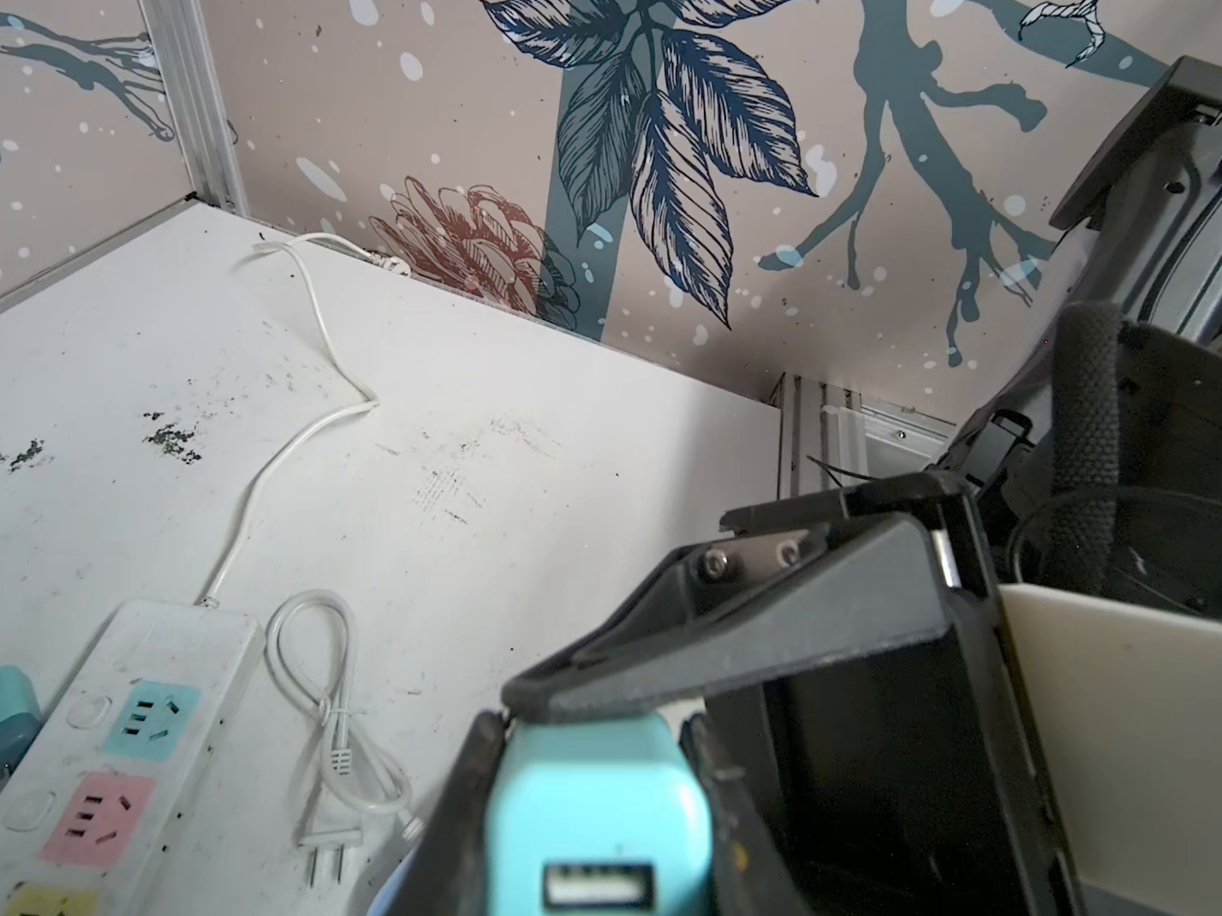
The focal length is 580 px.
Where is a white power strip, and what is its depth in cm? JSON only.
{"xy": [56, 866], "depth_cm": 26.1}
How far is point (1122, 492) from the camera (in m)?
0.149
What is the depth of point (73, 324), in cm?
51.5
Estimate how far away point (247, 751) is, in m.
0.330
